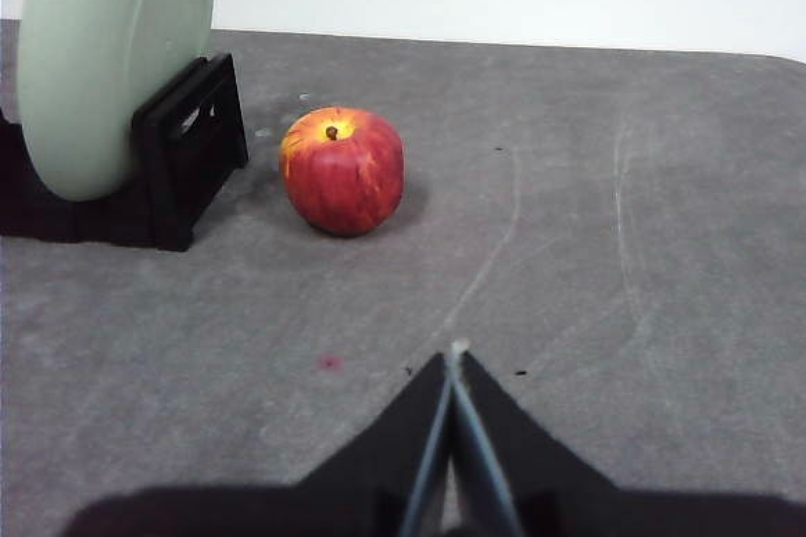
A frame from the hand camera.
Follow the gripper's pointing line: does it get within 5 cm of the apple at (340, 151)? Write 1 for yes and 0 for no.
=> 0
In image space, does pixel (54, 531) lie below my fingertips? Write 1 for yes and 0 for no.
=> 1
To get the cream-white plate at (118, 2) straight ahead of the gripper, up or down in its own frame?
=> up
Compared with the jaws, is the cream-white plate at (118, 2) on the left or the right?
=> left
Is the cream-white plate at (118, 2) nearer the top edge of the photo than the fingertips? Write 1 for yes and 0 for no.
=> 1
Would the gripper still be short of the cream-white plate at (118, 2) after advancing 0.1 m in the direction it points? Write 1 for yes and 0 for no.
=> 1
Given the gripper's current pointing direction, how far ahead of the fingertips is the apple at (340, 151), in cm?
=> 22.2 cm
